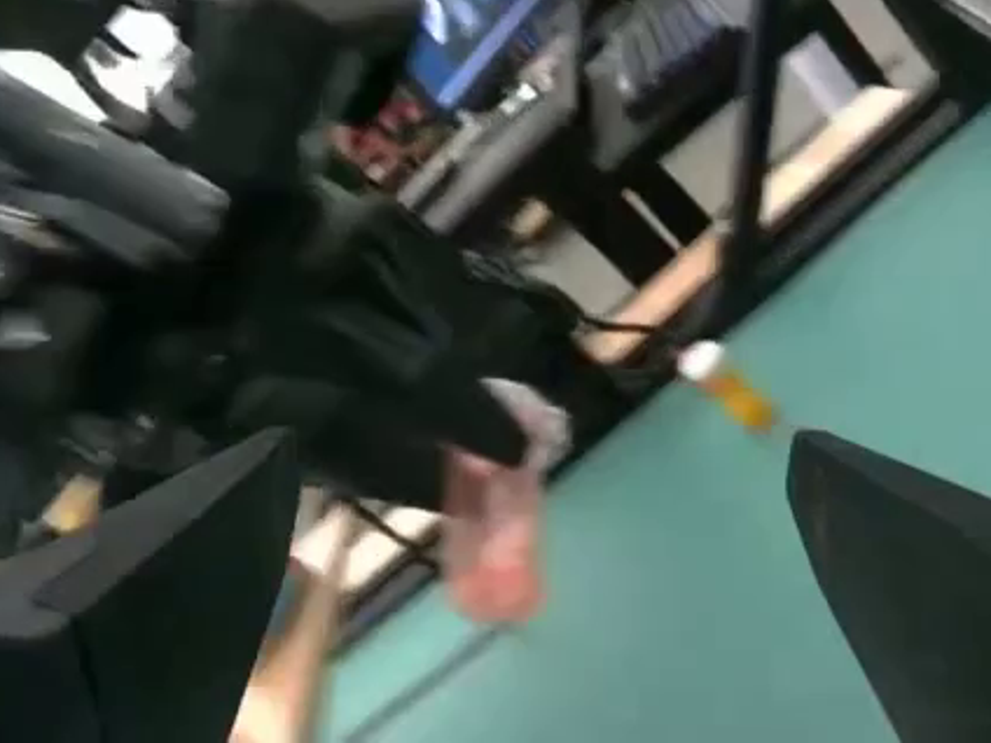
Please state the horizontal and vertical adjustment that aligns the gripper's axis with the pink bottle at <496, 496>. left: 0.6 cm, then down: 4.8 cm
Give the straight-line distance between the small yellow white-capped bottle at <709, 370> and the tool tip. 38.0 cm
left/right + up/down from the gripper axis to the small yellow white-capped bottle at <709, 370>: right: 13.0 cm, then down: 12.8 cm
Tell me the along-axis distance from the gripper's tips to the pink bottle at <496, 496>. 6.6 cm
